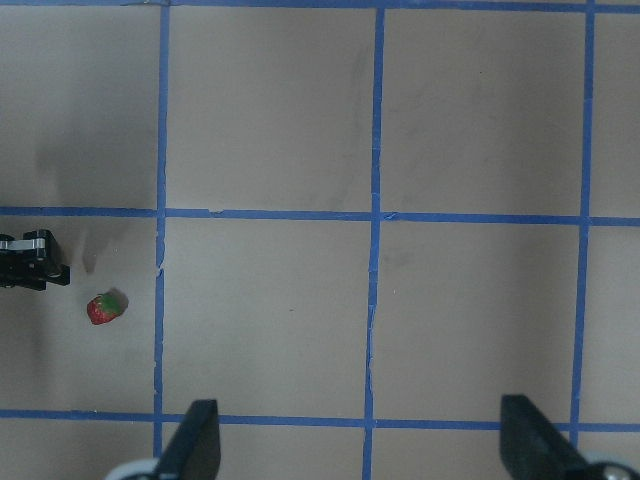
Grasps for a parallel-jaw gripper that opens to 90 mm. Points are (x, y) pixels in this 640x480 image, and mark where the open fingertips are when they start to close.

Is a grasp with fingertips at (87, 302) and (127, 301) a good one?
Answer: Yes

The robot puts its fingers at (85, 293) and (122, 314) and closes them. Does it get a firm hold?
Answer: No

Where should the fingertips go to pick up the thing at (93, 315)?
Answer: [[99, 286], [114, 328]]

